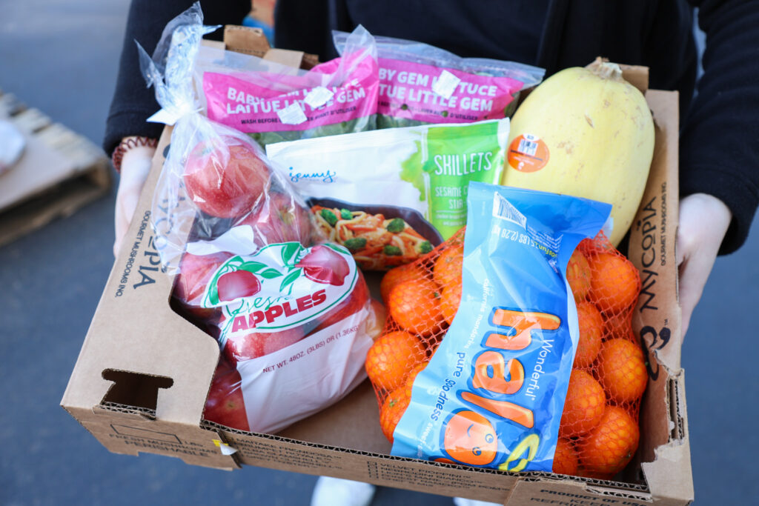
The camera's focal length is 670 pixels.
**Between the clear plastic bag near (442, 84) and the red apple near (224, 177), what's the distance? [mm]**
I get 226 mm.

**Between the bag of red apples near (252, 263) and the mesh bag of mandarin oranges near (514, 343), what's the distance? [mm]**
I get 225 mm.

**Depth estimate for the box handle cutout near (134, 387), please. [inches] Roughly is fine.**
Roughly 22 in.

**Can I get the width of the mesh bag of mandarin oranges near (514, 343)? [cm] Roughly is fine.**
Around 22 cm, I'd say.

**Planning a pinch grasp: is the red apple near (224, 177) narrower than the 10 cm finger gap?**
yes

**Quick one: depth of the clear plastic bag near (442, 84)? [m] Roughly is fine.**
Approximately 0.64 m.

